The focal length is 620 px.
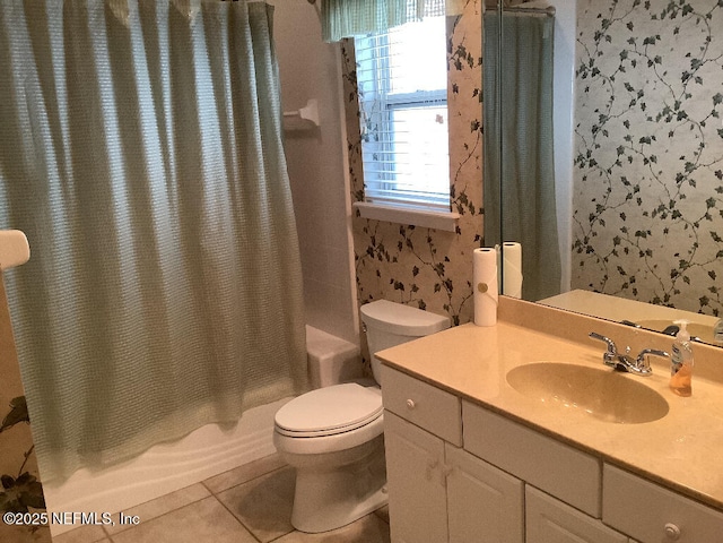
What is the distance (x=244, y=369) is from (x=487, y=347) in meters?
1.31

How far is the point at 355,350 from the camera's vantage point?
115 inches

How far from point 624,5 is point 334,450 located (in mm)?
1652

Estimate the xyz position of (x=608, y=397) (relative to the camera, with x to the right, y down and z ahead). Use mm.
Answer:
(655, 334, 1634)

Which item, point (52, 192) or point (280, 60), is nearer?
point (52, 192)

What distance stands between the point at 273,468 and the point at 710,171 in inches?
83.5

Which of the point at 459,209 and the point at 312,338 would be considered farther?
the point at 312,338

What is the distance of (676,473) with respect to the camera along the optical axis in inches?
45.6

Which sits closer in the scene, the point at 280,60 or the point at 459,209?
the point at 459,209

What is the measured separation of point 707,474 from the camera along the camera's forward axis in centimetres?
115

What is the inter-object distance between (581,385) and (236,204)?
1.59m

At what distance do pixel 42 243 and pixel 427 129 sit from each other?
1.48 m

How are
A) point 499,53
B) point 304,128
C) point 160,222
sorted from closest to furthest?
point 499,53 < point 160,222 < point 304,128

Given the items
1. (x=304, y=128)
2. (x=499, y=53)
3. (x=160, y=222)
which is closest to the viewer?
(x=499, y=53)

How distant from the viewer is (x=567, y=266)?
1.91 meters

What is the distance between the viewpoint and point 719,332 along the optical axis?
1546mm

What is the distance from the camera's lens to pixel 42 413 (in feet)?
7.47

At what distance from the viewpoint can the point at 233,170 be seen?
2.60 meters

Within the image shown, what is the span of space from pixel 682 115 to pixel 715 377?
0.65 metres

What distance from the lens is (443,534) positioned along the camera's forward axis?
1.73 m

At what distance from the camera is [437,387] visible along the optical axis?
165 cm

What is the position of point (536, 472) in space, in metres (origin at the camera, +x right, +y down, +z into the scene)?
(0.40, 0.46, 1.41)

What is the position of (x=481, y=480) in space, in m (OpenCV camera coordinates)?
(0.31, 0.53, 1.56)
